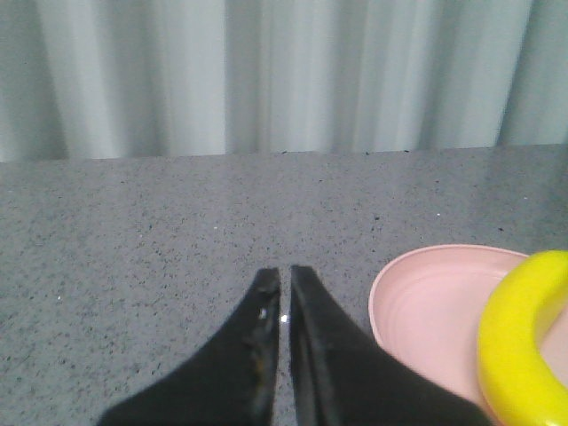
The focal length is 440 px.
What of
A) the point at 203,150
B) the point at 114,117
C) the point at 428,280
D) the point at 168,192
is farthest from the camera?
the point at 203,150

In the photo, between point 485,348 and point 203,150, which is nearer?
point 485,348

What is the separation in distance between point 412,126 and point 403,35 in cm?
12.8

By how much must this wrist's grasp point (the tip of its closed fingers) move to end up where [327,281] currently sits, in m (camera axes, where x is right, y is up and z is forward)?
(0.038, -0.042, 0.263)

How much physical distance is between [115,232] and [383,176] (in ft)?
1.098

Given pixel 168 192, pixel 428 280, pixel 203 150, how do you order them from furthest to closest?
pixel 203 150
pixel 168 192
pixel 428 280

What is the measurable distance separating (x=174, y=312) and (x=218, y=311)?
0.112 feet

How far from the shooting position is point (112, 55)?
0.520m

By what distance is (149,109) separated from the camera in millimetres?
578

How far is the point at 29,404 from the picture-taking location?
266mm

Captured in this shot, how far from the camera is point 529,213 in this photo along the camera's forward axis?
496mm

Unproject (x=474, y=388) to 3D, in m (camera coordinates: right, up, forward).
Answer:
(0.121, -0.124, 0.283)

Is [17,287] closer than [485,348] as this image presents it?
No

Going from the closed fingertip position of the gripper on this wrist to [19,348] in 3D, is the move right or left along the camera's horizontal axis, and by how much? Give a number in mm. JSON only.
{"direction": "left", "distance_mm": 183}

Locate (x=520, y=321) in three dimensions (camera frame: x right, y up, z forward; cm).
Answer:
(14.6, -7.9, 27.4)

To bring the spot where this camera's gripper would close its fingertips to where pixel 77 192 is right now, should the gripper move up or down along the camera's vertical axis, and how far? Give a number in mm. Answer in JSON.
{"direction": "up", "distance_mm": 36}

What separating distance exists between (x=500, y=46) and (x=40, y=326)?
0.634 metres

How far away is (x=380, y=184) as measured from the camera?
55.3 cm

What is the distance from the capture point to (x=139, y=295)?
356mm

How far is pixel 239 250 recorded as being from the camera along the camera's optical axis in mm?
416

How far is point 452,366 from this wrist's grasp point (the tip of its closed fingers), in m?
0.228

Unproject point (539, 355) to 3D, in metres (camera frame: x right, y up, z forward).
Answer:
(0.148, -0.093, 0.256)

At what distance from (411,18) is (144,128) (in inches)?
14.85

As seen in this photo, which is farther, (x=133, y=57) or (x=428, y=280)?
(x=133, y=57)

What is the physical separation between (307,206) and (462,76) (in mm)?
326

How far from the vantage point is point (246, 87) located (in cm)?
58.2

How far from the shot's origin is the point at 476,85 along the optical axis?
25.20 inches
